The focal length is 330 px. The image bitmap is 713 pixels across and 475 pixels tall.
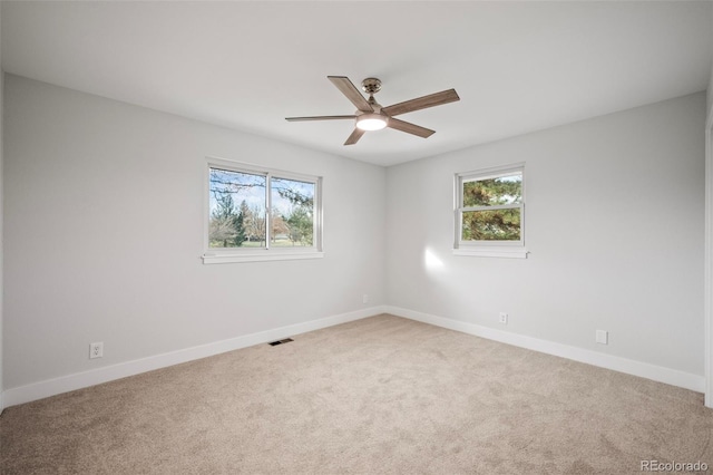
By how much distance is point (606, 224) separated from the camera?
315 centimetres

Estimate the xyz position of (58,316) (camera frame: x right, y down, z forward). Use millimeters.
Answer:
(-2365, 623, 2582)

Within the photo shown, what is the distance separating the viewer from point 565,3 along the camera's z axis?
1.70 meters

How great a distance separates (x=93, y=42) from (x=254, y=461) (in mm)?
2691

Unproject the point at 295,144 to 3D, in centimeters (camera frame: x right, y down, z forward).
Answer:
(-77, -118, 413)

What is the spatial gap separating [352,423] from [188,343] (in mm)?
1992

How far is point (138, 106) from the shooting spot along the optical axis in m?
2.96

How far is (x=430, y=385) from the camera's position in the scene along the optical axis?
8.98ft

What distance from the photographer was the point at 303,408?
7.75 ft

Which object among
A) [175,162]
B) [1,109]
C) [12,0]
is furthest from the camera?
[175,162]

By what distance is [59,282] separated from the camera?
2.59 metres

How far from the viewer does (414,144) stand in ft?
13.3

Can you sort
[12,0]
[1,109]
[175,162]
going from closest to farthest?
[12,0] < [1,109] < [175,162]

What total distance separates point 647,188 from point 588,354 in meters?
1.65

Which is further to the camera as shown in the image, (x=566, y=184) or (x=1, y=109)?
(x=566, y=184)

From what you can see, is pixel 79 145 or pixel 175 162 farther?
pixel 175 162

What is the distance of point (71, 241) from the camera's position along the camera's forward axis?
2637mm

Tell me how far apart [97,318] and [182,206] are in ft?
3.91

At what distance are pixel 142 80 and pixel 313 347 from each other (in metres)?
2.94

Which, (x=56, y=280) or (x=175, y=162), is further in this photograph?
(x=175, y=162)

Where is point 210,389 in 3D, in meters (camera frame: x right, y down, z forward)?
(-1.19, 1.24, 2.65)

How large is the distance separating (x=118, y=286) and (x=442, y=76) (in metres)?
3.20

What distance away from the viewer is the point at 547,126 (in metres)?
3.47
